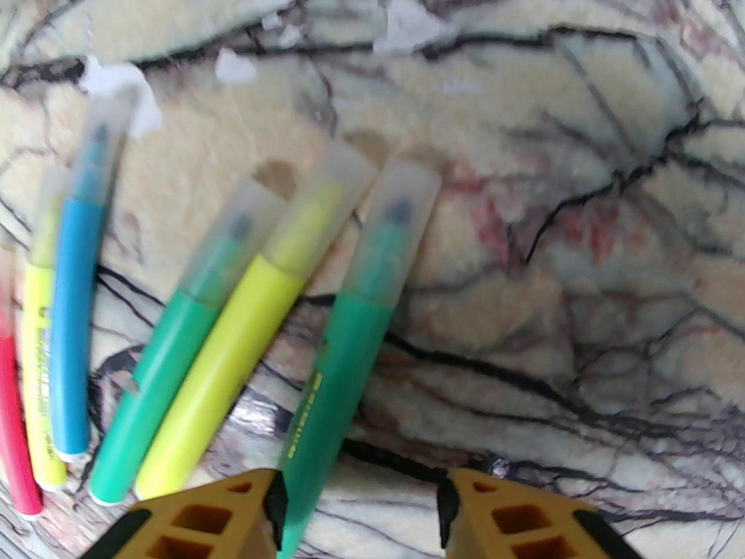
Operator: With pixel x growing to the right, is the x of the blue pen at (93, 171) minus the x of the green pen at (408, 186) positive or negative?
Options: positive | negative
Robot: negative
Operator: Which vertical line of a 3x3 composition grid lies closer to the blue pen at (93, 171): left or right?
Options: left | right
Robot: left
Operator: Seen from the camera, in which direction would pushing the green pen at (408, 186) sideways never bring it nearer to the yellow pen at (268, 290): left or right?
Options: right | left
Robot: right
